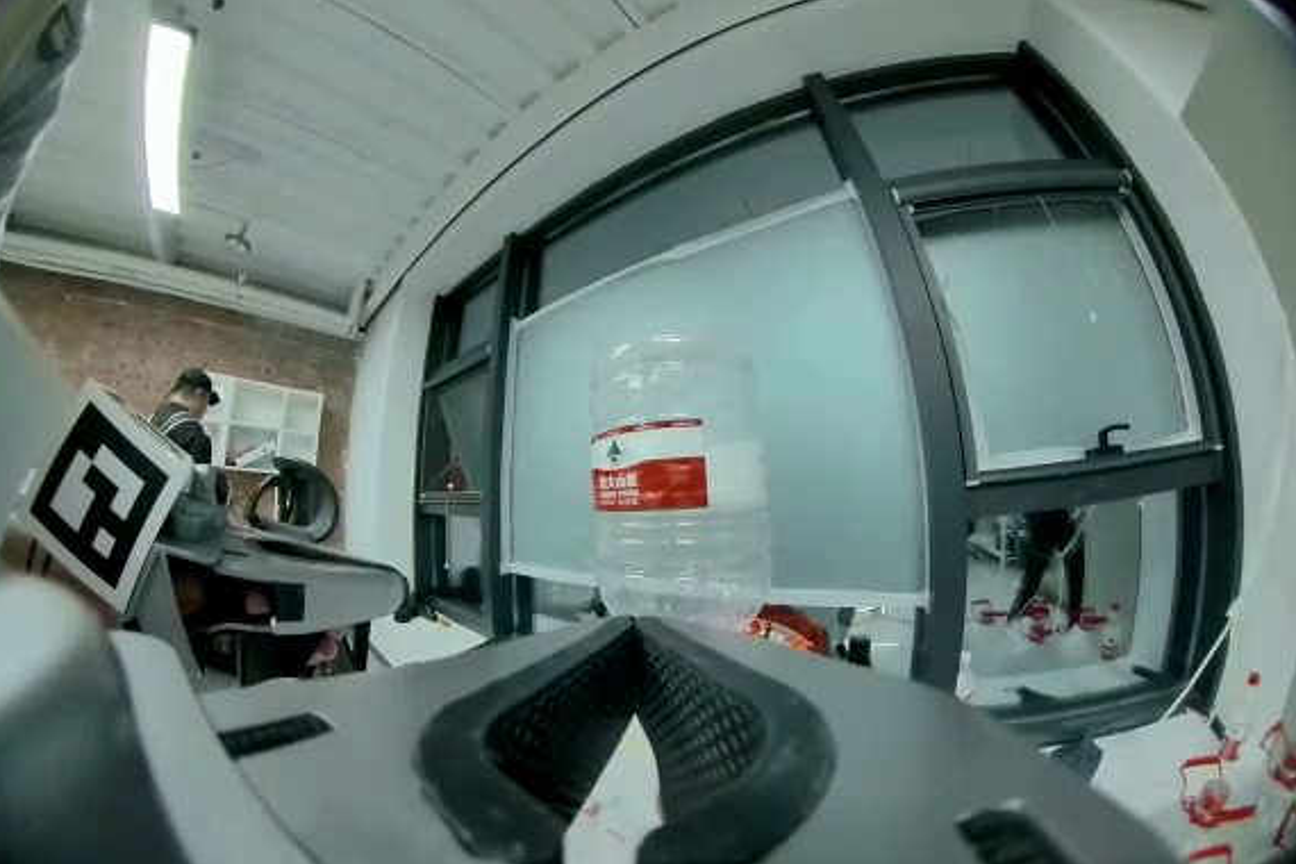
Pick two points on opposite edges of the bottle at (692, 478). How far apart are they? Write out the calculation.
Actual span ≈ 20.5 cm
Endpoints: (594, 481), (762, 477)
Span in pixels = √((762 - 594)² + (481 - 477)²) = 168 px
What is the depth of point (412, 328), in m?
2.05
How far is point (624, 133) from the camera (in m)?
1.16
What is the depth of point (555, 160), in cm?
127.8
